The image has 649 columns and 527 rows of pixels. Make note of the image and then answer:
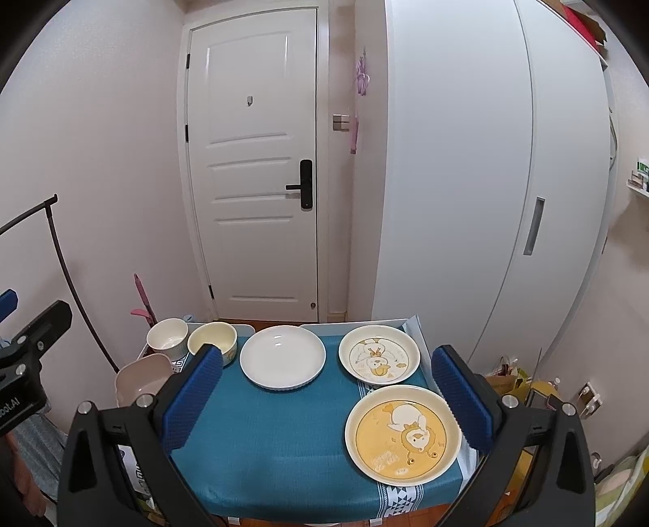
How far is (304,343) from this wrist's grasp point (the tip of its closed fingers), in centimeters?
42.4

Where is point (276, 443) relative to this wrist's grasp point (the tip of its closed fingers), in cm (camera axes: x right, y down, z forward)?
(-8.0, 24.8, 22.6)

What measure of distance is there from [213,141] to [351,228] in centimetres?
92.4

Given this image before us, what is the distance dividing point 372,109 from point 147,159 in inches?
40.81

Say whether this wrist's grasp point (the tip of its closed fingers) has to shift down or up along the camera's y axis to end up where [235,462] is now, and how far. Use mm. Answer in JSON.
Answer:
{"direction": "down", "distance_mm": 271}

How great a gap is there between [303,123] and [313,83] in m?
0.24

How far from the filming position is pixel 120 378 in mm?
363

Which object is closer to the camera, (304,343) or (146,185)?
(304,343)

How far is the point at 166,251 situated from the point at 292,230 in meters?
0.73

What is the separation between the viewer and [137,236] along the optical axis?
0.91 metres

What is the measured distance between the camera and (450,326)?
78.9 centimetres

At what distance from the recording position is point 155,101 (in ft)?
2.66

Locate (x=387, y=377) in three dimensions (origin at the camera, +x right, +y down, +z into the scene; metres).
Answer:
(0.132, 0.201, 0.461)

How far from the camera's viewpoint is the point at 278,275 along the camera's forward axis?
1.57 m

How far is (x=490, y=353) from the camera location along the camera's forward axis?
2.915 feet

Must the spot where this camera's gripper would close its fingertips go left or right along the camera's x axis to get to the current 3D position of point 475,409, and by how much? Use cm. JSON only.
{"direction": "right", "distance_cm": 5.3}

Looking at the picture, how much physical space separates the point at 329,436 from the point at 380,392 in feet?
0.40

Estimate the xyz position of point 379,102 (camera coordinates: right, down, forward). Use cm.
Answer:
(15.0, -45.8, 52.3)

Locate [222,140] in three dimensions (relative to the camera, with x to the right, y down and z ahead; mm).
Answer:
(-550, -761, 1151)

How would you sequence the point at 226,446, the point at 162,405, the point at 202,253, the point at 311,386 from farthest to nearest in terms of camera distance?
the point at 202,253, the point at 311,386, the point at 226,446, the point at 162,405

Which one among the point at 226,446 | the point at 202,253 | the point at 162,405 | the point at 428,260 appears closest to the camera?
the point at 162,405

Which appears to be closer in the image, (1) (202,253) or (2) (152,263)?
(2) (152,263)

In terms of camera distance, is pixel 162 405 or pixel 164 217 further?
pixel 164 217

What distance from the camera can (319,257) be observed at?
4.942ft

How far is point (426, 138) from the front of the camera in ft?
1.61

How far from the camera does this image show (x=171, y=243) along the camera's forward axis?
1210 millimetres

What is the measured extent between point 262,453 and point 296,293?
1.32 m
